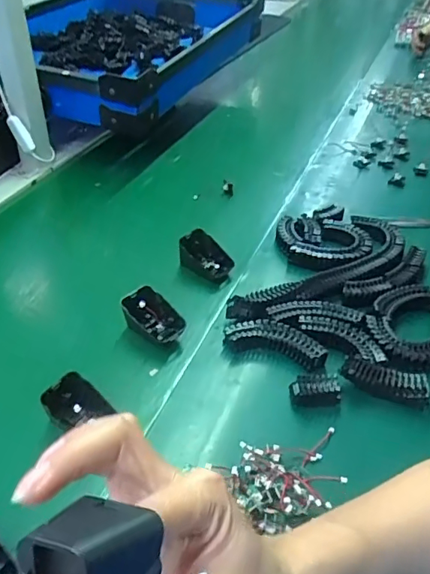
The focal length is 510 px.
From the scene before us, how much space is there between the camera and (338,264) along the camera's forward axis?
2.031 ft

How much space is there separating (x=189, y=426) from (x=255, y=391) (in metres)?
0.07

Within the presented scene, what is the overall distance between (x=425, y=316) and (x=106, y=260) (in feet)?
1.89

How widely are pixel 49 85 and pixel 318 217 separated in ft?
1.70

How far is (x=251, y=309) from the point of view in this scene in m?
0.55

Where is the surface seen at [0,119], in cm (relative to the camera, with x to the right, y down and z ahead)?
(-34.9, -27.2, 82.0)

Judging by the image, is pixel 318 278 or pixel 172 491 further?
pixel 318 278

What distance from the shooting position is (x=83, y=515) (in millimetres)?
183

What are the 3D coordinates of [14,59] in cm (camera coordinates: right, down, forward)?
(-30.5, -34.6, 77.1)

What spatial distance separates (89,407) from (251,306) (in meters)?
0.20

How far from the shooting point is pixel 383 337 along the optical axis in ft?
1.74

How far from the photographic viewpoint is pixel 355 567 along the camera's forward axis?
0.27 m

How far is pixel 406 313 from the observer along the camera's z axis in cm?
59.1

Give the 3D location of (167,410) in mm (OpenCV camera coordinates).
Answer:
(-44, 115, 475)

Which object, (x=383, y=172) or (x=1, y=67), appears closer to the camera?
(x=1, y=67)

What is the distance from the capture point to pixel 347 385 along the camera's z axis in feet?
1.64

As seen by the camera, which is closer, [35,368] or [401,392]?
[401,392]

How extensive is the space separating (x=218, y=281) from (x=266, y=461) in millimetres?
271

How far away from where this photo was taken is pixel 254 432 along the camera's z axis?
0.46m

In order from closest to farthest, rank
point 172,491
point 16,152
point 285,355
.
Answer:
point 172,491 < point 285,355 < point 16,152

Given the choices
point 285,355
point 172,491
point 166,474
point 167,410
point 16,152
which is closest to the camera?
point 172,491

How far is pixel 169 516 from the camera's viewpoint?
0.20 m

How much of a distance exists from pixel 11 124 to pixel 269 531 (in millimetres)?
739
